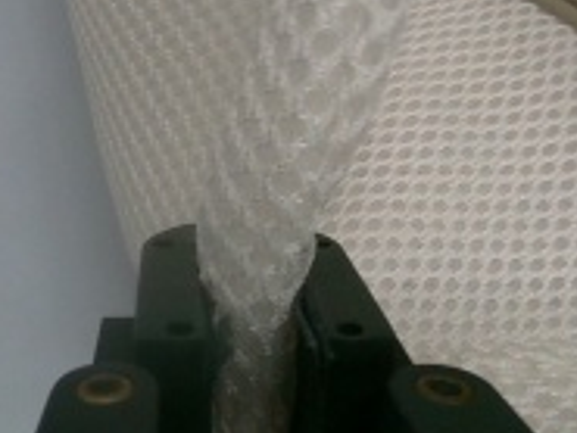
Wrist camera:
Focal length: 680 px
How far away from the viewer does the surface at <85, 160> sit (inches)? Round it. In this image, the depth of the surface at <85, 160> is roughly 7 inches.
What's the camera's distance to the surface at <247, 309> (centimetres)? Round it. The distance from the camera to the surface at <247, 309> is 9 centimetres.
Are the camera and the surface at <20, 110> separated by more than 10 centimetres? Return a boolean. true
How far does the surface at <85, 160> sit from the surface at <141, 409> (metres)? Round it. The distance of the surface at <141, 409> from the surface at <85, 160> is about 0.12 metres.
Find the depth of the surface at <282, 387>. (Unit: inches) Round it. The distance between the lens and the surface at <282, 387> is 4 inches.
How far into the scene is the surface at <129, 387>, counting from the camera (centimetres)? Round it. In this image, the depth of the surface at <129, 387> is roughly 7 centimetres.
